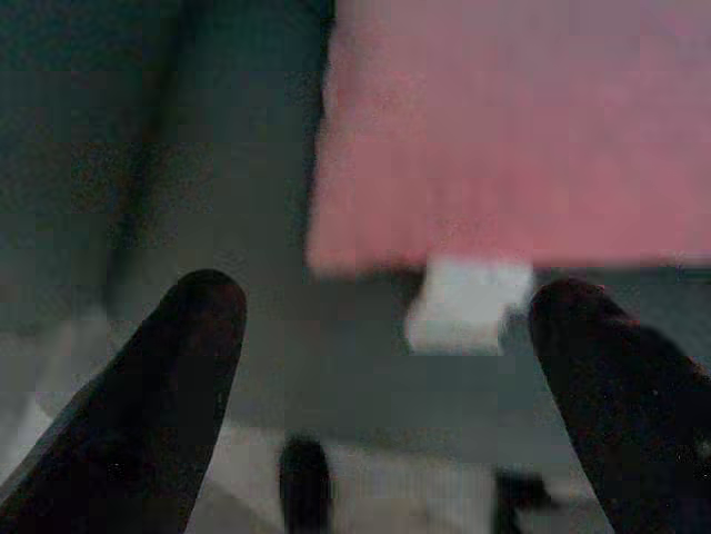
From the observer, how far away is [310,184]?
0.229m

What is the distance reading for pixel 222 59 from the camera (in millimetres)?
237

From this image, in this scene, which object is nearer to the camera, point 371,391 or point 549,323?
point 549,323

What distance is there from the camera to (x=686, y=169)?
19.1 cm

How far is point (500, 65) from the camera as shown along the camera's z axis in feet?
0.631

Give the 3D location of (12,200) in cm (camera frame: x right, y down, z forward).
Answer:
(-12.1, -2.4, 15.5)

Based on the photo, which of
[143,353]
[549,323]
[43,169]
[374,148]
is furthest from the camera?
[374,148]

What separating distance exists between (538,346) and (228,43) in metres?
0.226

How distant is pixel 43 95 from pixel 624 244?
23.6 centimetres

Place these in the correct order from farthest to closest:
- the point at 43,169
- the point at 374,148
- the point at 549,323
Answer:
1. the point at 374,148
2. the point at 43,169
3. the point at 549,323

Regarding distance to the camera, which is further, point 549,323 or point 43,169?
point 43,169

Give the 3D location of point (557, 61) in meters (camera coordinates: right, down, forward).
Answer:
(0.085, -0.089, 0.191)

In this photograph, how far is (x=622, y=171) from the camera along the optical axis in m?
0.192

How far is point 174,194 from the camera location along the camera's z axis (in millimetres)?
224

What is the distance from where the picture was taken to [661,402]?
62 millimetres

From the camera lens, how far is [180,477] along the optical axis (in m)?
0.068

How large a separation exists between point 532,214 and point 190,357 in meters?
0.167

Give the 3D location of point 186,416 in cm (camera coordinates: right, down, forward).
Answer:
(-2.7, 2.3, 7.0)

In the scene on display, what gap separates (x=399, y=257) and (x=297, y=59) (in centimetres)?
12.3

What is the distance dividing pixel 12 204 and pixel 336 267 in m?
0.131

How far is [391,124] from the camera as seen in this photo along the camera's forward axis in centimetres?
20.4

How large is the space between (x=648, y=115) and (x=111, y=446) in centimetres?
22.3
